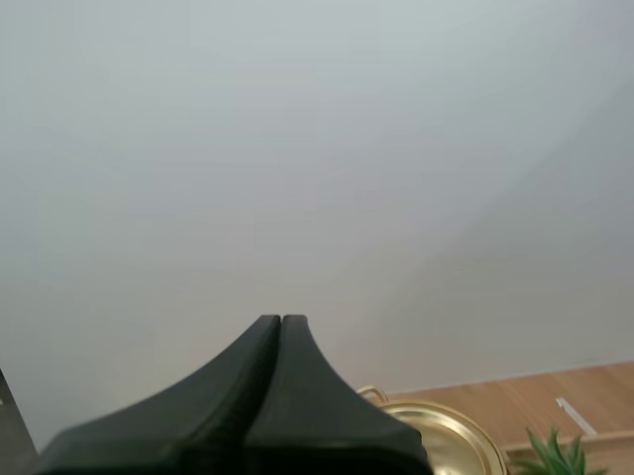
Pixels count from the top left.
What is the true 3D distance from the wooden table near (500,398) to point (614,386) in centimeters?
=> Around 15.7 cm.
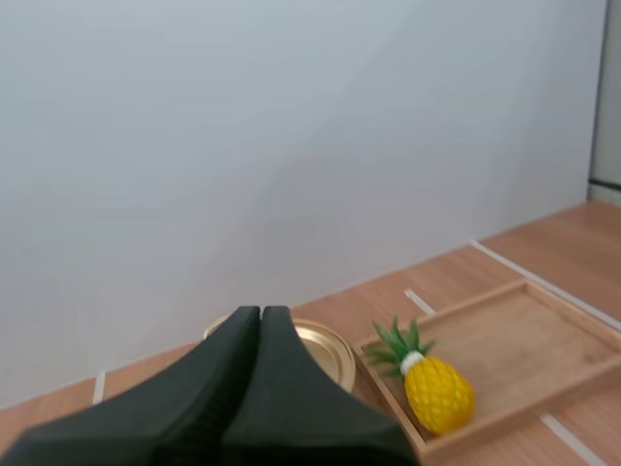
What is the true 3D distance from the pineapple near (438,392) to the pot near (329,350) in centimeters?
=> Around 11.7 cm.
